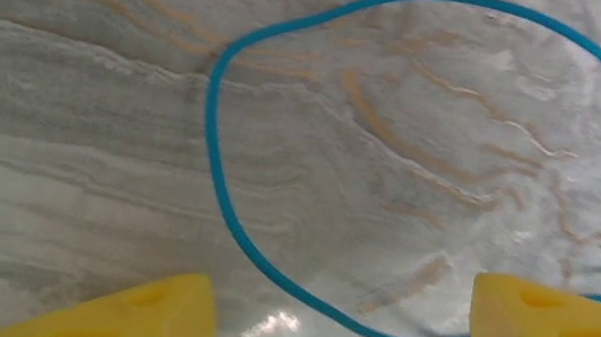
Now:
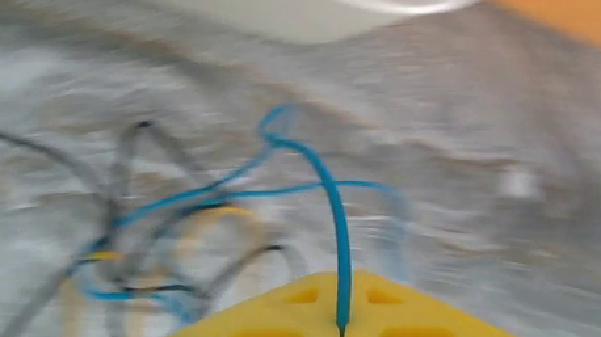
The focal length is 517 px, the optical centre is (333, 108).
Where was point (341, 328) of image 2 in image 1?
on the gripper
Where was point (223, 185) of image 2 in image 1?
out of view
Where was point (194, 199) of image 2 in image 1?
out of view
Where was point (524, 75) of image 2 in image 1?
out of view
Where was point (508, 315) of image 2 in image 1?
out of view
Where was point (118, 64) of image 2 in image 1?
out of view
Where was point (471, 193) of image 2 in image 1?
out of view
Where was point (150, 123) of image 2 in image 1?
out of view
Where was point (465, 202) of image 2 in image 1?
out of view
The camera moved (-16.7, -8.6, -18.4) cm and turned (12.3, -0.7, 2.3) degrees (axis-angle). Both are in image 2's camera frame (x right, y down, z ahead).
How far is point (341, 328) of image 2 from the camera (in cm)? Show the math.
In image 1: it moves with the camera, so can't triangulate
Depth ≈ 7.0 cm
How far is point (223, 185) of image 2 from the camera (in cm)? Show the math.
In image 1: out of view, so can't triangulate
Depth ≈ 19.0 cm
